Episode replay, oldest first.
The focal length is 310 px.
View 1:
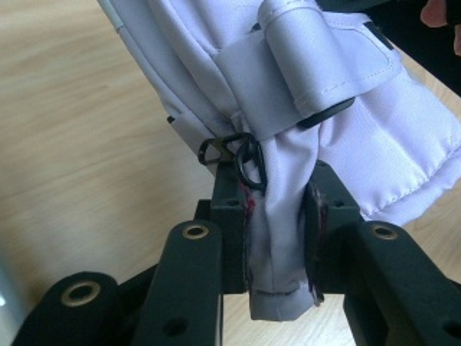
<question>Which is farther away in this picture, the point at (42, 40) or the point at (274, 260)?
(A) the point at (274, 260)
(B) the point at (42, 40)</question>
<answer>(B)</answer>
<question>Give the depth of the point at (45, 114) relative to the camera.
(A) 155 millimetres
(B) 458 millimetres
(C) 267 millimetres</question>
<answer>(C)</answer>
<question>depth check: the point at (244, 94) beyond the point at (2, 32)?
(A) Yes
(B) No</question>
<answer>(B)</answer>
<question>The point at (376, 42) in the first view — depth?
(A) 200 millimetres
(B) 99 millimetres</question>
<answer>(B)</answer>
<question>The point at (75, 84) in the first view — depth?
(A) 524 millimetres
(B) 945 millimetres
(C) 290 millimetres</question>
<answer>(C)</answer>
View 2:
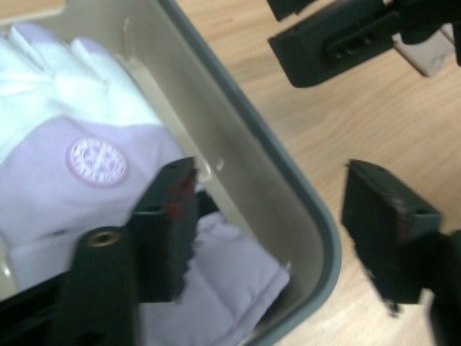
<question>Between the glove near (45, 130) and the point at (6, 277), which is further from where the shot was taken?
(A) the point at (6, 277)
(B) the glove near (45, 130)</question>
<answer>(A)</answer>
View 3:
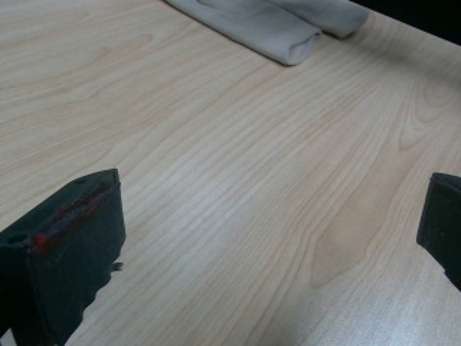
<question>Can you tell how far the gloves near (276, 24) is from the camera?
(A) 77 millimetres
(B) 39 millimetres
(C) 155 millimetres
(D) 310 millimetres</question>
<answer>(D)</answer>
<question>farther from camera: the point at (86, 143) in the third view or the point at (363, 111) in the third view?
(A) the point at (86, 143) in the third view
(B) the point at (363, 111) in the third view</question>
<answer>(B)</answer>
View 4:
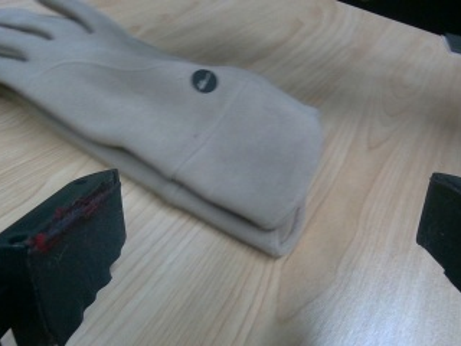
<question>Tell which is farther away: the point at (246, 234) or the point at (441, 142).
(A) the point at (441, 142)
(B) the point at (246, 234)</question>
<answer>(A)</answer>
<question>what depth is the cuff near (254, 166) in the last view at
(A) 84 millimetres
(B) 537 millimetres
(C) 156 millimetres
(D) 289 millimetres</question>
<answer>(C)</answer>
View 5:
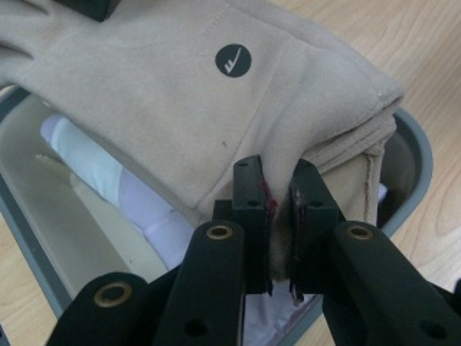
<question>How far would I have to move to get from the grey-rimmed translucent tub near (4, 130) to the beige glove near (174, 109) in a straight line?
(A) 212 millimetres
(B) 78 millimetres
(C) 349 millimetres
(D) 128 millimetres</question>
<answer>(A)</answer>
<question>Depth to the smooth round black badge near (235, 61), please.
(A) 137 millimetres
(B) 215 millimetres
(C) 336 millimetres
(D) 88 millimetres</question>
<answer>(A)</answer>
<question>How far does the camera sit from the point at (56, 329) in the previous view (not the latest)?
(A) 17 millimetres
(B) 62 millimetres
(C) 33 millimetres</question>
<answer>(B)</answer>
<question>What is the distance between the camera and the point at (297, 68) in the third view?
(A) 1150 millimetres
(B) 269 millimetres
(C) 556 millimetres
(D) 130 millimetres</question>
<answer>(B)</answer>
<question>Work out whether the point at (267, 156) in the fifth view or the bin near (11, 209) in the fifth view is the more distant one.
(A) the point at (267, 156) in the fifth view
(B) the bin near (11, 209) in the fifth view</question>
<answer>(B)</answer>
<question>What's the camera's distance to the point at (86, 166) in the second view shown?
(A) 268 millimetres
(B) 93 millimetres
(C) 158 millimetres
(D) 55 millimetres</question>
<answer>(C)</answer>
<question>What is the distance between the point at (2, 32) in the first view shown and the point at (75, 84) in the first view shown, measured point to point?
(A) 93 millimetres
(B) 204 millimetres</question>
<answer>(A)</answer>
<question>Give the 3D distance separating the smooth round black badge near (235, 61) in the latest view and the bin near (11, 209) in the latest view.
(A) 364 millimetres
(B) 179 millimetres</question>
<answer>(B)</answer>
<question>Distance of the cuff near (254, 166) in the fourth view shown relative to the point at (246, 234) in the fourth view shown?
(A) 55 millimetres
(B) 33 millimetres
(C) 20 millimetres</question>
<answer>(B)</answer>
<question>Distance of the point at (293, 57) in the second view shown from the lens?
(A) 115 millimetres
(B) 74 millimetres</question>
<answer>(A)</answer>
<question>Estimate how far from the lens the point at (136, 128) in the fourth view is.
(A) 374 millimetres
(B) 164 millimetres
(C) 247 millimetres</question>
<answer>(B)</answer>
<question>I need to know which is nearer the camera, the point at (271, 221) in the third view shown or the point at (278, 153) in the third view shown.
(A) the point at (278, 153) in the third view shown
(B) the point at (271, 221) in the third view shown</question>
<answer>(B)</answer>
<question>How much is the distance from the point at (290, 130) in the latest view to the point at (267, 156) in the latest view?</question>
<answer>11 millimetres</answer>
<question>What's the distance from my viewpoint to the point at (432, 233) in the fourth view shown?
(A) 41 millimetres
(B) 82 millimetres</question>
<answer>(B)</answer>
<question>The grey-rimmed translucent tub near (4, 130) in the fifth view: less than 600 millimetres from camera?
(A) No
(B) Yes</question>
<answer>(B)</answer>
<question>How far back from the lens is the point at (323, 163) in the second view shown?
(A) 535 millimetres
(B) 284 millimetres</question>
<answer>(B)</answer>
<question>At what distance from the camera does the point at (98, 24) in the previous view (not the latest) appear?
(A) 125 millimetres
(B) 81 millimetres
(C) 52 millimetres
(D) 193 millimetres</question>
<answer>(D)</answer>
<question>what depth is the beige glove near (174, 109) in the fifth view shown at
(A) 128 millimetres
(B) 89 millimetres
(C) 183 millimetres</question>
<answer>(A)</answer>
